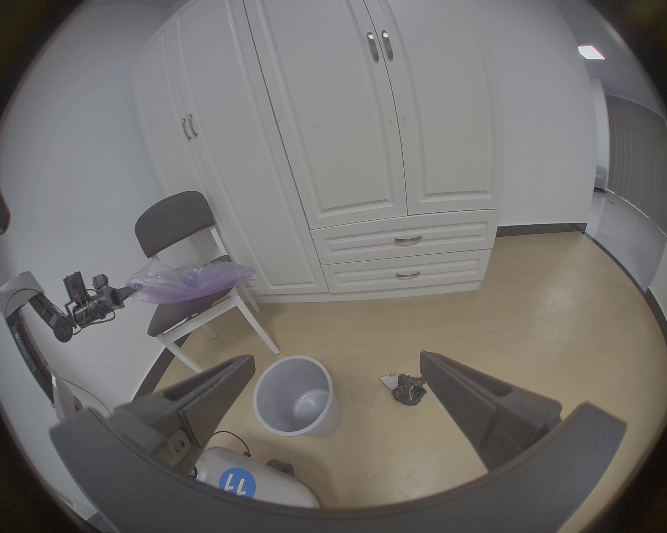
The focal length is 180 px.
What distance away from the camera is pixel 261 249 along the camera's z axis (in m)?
0.863

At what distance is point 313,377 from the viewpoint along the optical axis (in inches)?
21.54

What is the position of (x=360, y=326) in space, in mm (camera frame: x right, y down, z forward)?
(131, 282, 832)

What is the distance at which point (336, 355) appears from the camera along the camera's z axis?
2.389ft

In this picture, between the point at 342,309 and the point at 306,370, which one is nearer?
the point at 306,370

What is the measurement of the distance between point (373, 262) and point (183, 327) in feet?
2.651

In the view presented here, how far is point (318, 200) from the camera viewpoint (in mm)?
674

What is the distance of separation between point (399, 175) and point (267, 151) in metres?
0.491

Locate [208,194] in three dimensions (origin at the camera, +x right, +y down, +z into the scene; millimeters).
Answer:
(-594, -344, 718)

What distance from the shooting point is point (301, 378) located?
0.553 meters

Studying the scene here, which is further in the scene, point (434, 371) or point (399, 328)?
point (399, 328)

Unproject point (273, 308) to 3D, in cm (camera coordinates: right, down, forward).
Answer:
(-37.4, 25.8, 107.9)

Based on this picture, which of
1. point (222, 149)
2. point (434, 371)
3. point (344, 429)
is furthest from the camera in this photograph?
point (222, 149)

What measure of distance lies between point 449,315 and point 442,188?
1.840ft

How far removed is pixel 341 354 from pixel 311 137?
851 millimetres

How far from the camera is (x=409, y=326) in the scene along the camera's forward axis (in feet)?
2.484

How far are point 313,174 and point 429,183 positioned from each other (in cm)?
42.1

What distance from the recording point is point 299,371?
0.531 metres

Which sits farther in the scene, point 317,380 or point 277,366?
point 317,380

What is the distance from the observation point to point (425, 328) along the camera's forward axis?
2.375 feet

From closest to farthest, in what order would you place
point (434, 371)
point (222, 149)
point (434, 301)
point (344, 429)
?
point (434, 371) → point (344, 429) → point (222, 149) → point (434, 301)

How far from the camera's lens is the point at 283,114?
1.626ft

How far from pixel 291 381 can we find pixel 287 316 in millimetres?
476
